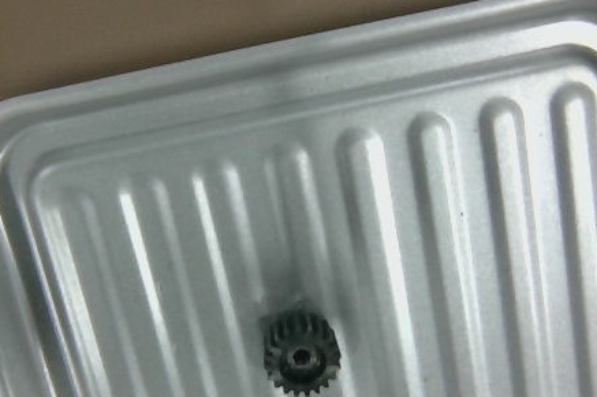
How much distance separates the camera from the ribbed metal tray? Measure in inches. -> 7.0 inches
Find the true width of the small black toothed bearing gear. Measure in inches. -> 0.8 inches
Find the depth of the small black toothed bearing gear. Measure in inches. -> 7.0 inches
